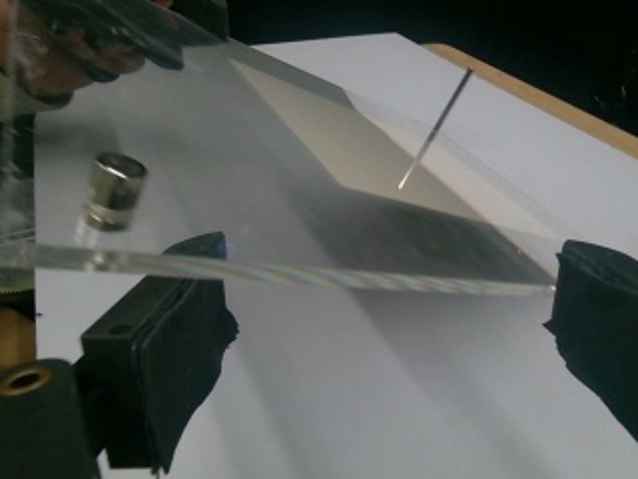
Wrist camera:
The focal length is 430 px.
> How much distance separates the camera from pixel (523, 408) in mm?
205
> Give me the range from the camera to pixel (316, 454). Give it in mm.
187
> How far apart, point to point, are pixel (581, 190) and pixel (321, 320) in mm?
265
